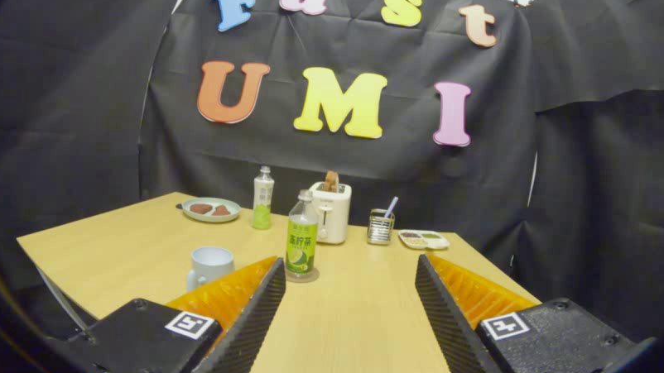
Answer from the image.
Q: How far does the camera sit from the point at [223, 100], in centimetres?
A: approximately 101.5 centimetres
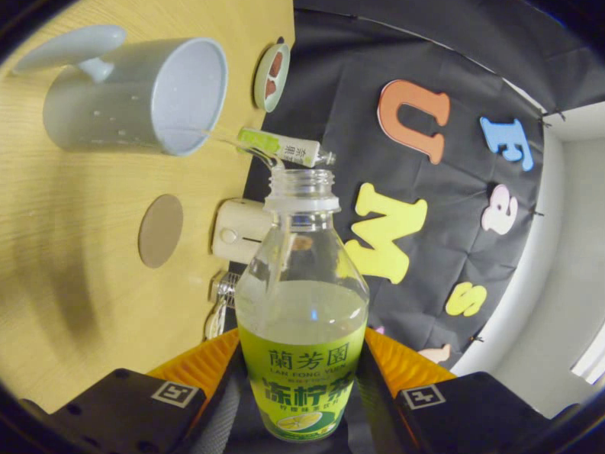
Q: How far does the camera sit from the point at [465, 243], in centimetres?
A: approximately 88.6 centimetres
